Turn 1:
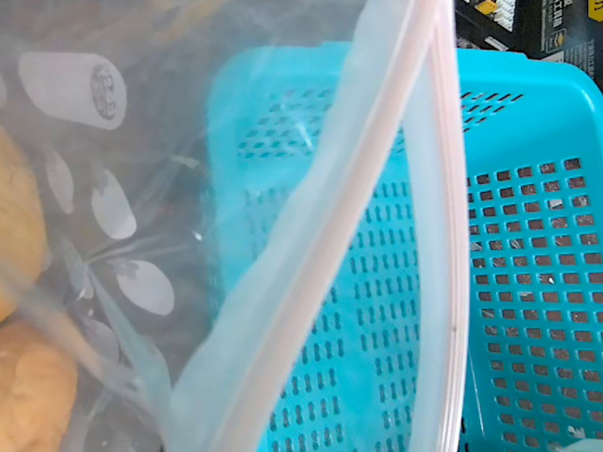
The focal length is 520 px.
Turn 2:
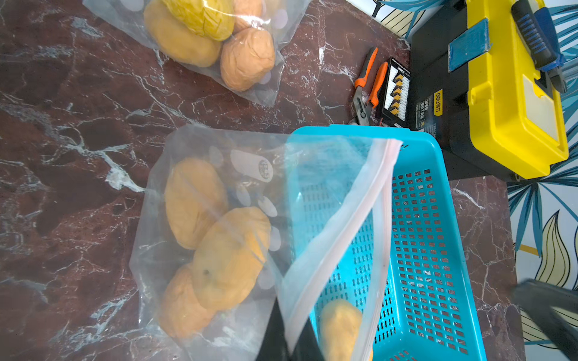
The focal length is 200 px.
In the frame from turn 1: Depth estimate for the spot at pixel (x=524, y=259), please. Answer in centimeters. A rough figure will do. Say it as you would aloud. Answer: Thirty-nine centimetres
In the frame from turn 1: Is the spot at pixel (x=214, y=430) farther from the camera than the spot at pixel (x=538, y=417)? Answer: No
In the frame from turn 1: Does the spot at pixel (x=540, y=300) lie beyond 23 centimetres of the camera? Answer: Yes
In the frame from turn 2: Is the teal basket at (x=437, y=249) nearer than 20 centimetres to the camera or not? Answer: No
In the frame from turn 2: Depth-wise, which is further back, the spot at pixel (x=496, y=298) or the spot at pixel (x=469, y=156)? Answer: The spot at pixel (x=496, y=298)
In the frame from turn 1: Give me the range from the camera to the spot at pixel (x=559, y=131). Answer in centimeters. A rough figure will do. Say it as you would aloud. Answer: Thirty-six centimetres
